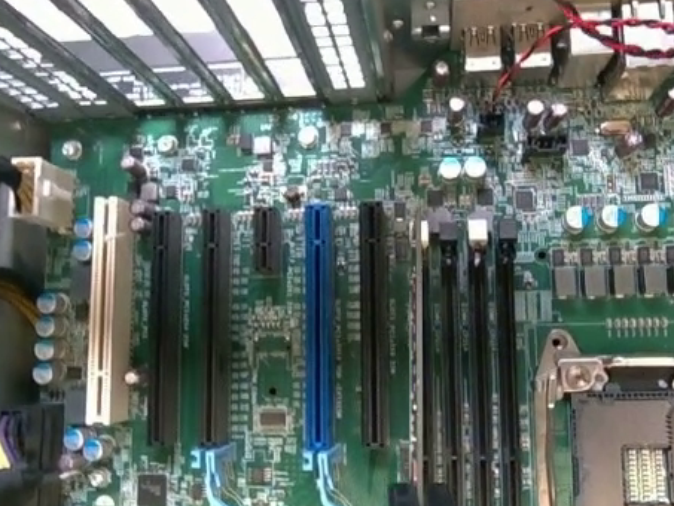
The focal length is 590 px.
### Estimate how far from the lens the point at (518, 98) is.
22.5 cm

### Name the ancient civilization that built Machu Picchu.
The Inca

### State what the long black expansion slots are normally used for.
Plugging in expansion cards

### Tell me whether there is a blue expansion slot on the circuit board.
Yes, there is one long blue slot among the black ones.

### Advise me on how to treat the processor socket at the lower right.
Avoid touching its contacts, since they are easily damaged.

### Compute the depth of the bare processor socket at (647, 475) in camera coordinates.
19.6 cm

